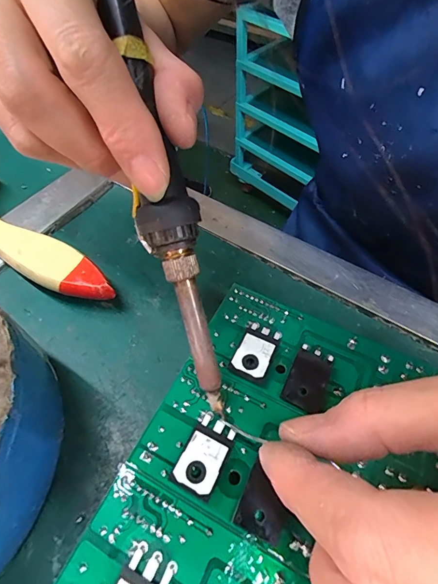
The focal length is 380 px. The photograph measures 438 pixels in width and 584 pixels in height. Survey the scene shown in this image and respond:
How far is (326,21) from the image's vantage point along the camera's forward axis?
0.17m

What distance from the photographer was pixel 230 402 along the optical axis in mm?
156

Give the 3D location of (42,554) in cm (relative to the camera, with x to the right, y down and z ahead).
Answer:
(-6.5, 9.5, 15.7)

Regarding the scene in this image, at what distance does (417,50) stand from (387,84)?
0.02 m

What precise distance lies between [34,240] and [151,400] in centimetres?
11.0

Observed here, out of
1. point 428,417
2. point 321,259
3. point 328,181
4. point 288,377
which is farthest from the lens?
point 328,181

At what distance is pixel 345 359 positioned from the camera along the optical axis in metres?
0.17

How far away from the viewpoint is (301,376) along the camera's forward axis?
0.510 ft

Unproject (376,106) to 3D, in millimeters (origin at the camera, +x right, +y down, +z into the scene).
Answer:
(82, -96, 182)

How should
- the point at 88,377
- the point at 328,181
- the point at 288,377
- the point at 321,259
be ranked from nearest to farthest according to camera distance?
1. the point at 288,377
2. the point at 88,377
3. the point at 321,259
4. the point at 328,181

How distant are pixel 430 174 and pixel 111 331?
18.2 centimetres

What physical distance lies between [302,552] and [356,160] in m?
0.19

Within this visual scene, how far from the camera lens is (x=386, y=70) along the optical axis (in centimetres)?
16.6

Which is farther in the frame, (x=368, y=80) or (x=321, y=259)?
(x=321, y=259)

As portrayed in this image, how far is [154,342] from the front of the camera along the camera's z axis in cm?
19.9

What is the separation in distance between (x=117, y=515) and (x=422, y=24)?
8.70 inches

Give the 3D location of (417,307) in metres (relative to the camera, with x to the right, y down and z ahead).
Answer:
(0.106, 0.007, 0.200)

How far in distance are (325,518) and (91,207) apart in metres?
0.22

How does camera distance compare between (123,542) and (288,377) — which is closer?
(123,542)

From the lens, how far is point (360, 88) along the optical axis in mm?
183

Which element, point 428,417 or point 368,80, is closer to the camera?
point 428,417

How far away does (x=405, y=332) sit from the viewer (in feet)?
0.64

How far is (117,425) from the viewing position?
0.588ft
